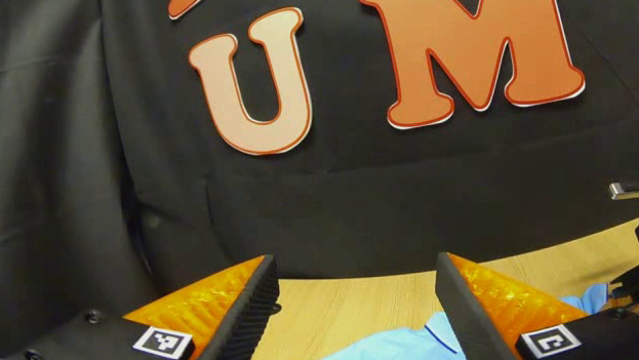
**Question:** Looking at this photo, what's the depth of the spot at pixel <198, 106> in m?
**Answer:** 0.748 m

**Question:** Could you estimate how far the spot at pixel <176, 160> is from the camera in m?
**Answer:** 0.829 m

**Question:** Tell me if the spot at pixel <412, 47> is nearer to the camera than 1 m. (Y/N)
**Answer:** Y

**Question:** Of the spot at pixel <249, 106> and the spot at pixel <297, 1>, is the latter farther from the camera? (Y/N)
**Answer:** N

**Question:** Need depth of the spot at pixel <538, 226> from the camera. Use m.
**Answer:** 0.583 m

